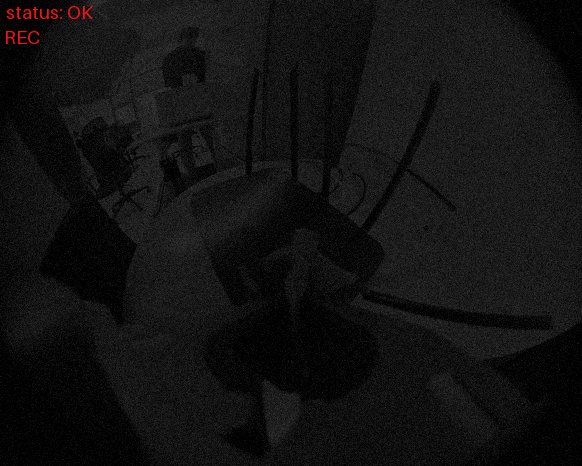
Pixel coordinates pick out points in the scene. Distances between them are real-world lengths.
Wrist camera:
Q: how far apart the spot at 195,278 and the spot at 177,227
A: approx 0.108 metres
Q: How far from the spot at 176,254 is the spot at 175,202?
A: Somewhere around 0.134 metres.
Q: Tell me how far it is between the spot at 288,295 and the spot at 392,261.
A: About 0.195 metres.
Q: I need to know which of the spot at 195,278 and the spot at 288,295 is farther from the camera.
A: The spot at 195,278, by depth.
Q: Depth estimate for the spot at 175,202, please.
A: The camera is 0.233 metres from the spot at 175,202.
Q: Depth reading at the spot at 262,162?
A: 0.367 metres from the camera.
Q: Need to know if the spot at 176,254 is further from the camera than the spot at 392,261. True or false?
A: False.
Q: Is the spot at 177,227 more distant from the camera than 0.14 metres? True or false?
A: True.
